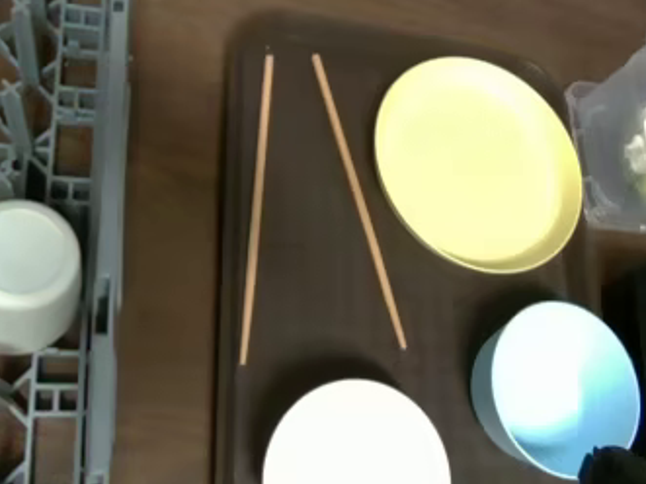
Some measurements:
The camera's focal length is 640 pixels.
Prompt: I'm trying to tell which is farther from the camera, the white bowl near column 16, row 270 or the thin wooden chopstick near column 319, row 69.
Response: the thin wooden chopstick

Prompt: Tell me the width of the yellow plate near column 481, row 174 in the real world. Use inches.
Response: 7.3 inches

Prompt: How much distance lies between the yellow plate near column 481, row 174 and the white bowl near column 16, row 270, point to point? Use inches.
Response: 14.6 inches

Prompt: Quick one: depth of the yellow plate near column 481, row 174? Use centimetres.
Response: 51.6 centimetres

